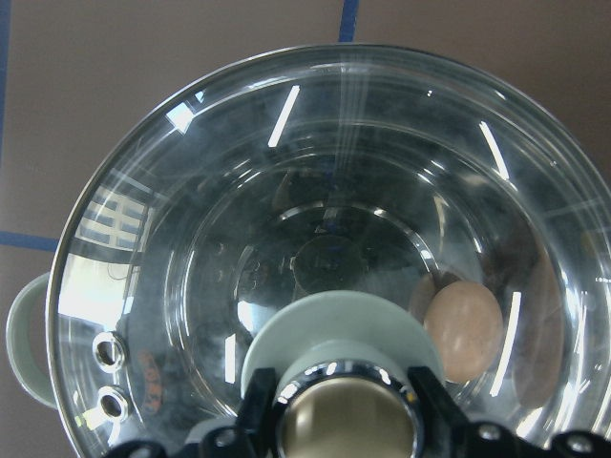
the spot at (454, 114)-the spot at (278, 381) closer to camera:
The spot at (278, 381)
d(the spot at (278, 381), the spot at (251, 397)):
1.5cm
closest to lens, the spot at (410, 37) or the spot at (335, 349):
The spot at (335, 349)
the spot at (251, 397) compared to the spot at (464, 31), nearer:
The spot at (251, 397)
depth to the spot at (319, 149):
21.6cm
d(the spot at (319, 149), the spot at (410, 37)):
13.9cm
